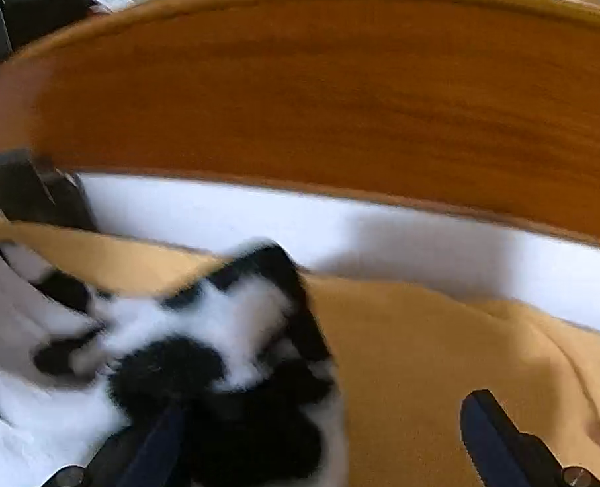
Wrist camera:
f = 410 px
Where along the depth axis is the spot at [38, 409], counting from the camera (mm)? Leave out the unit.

154

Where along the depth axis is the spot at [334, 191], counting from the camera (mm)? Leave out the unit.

234

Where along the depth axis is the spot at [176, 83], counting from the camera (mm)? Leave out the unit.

228

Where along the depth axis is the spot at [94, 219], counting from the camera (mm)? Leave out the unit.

358

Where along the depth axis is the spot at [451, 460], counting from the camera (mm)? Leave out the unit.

148

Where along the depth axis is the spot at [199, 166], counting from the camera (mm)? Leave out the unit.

266

